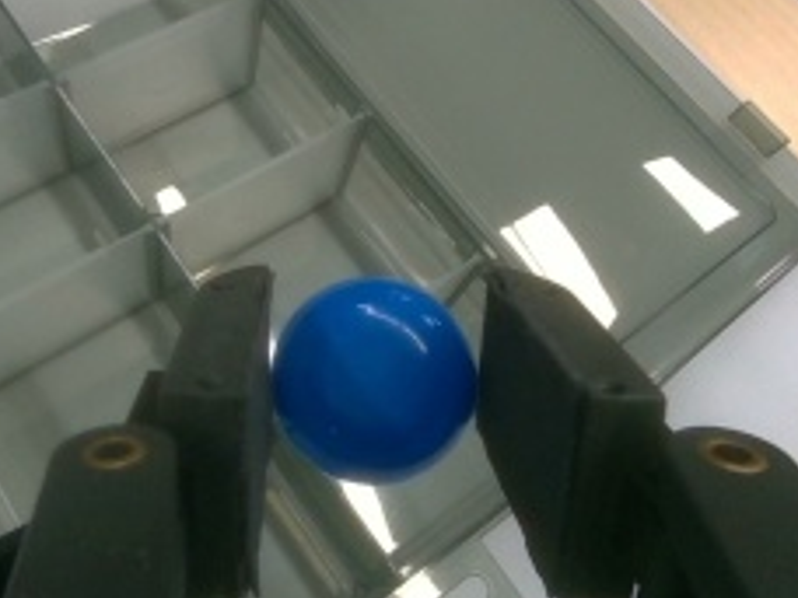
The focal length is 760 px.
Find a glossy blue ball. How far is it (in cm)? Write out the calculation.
Location: (372, 379)
Edge pixels: (302, 305), (446, 449)
Size in pixels = √((446 − 302)² + (449 − 305)²) = 204 px
True size ≈ 2.5 cm
Depth = focal length × true size ÷ size in pixels = 760 × 2.5 ÷ 204 = 9.3 cm
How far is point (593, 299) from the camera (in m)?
0.230
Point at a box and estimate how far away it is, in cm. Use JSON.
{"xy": [5, 173], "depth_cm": 20.7}
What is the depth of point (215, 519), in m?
0.063
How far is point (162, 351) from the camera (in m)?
0.206
